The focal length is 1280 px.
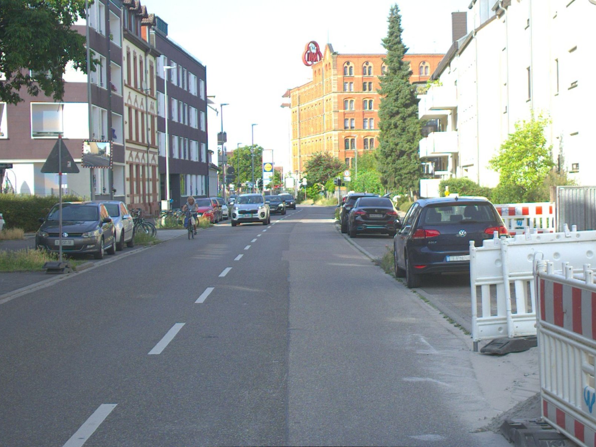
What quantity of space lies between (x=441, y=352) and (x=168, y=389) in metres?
3.45

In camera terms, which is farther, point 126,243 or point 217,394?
point 126,243

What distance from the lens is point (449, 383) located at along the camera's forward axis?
10.5 m

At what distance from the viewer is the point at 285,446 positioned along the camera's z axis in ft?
25.8

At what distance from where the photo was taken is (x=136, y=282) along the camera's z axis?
22.9 metres

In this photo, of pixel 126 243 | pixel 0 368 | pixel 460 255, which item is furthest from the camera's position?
pixel 126 243

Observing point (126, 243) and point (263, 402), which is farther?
point (126, 243)

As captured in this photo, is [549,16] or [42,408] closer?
[42,408]

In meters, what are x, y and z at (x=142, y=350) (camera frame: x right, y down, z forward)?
(-1.55, 1.26, 12.81)

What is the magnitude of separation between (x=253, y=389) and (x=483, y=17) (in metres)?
62.4

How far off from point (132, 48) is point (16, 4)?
99.6ft

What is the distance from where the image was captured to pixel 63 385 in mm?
10561

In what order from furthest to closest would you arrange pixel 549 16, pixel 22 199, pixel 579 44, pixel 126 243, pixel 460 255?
pixel 22 199, pixel 549 16, pixel 579 44, pixel 126 243, pixel 460 255

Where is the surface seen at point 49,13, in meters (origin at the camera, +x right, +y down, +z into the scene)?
(-8.53, -7.16, 43.85)

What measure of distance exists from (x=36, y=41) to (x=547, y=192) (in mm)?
18108

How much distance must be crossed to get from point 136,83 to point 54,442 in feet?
229

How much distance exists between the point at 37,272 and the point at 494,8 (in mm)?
44518

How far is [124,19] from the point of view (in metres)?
75.6

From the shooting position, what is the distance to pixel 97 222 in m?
32.3

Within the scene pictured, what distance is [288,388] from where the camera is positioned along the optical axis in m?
10.2

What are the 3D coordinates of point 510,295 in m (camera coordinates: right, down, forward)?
(2.07, 0.70, 12.43)

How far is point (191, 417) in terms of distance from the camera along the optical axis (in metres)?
8.93

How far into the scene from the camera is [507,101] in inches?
2491
